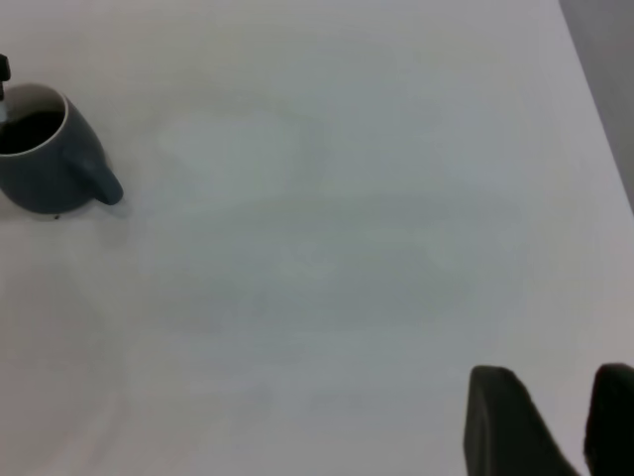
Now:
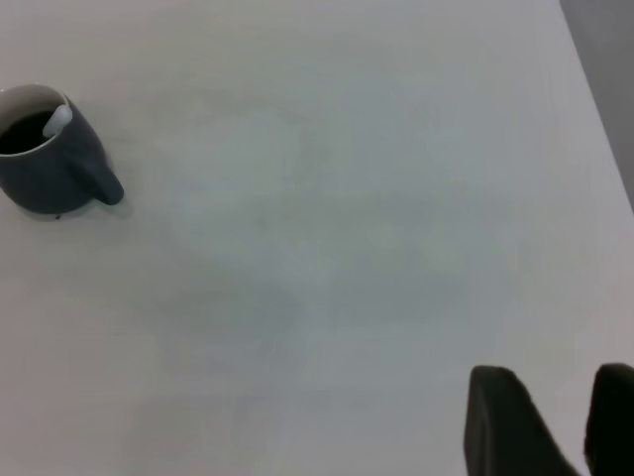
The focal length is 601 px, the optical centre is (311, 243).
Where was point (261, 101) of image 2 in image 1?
[260, 101]
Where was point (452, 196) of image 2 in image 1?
[452, 196]
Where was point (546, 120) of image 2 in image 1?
[546, 119]
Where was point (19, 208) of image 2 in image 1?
[18, 208]
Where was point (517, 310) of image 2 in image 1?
[517, 310]
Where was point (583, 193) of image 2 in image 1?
[584, 193]
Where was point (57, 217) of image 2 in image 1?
[56, 217]
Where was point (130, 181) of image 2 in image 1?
[129, 181]
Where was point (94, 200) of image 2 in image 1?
[94, 200]
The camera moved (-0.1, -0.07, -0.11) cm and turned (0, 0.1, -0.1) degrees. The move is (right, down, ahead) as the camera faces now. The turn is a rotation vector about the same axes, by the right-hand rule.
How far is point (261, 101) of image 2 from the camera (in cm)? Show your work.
Match in image 1: (260, 101)
Lens distortion: small
Without the rotation = (260, 101) rotated by (0, -0.1, 0.1) degrees = (259, 101)
Parallax in x = 259 − 261 = -2 px, too small to triangulate
Depth ≈ 61.4 cm
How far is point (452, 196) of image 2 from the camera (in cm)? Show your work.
Match in image 1: (452, 196)
Lens distortion: small
Without the rotation = (452, 196) rotated by (0, -0.1, 0.1) degrees = (451, 196)
Parallax in x = 451 − 452 = -1 px, too small to triangulate
Depth ≈ 55.8 cm
